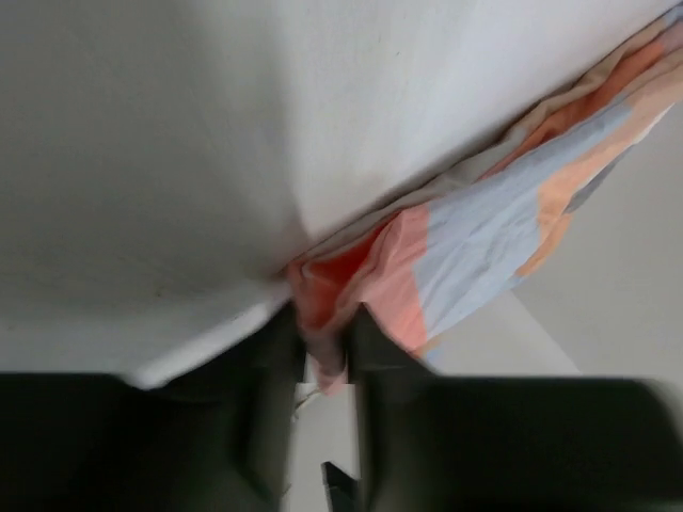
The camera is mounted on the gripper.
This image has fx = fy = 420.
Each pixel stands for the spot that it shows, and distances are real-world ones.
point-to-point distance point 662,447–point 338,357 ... 0.109 m.
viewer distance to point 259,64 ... 0.065 m.
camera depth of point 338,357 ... 0.135 m.
